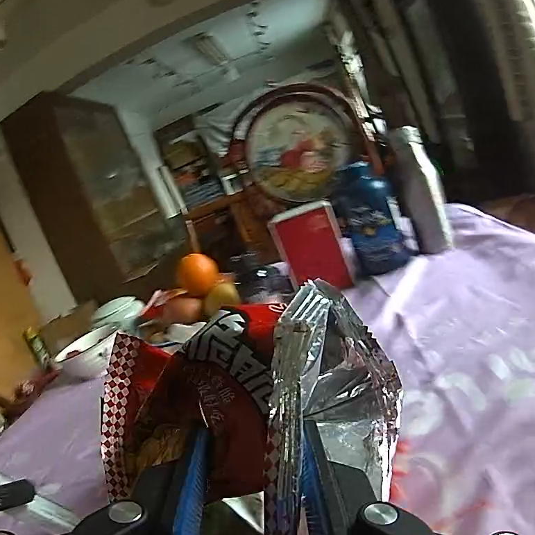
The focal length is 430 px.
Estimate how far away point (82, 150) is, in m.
2.533
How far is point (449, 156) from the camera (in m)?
1.845
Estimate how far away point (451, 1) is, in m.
1.239
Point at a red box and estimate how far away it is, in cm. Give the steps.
Position in the image: (307, 233)
Opposite edges: (285, 260), (341, 241)
Span in the image = √((341 - 285)² + (260 - 241)²) = 59 px
True span ≈ 9.4 cm
Depth = focal length · true span / span in the image = 430 · 9.4 / 59 = 68.5 cm
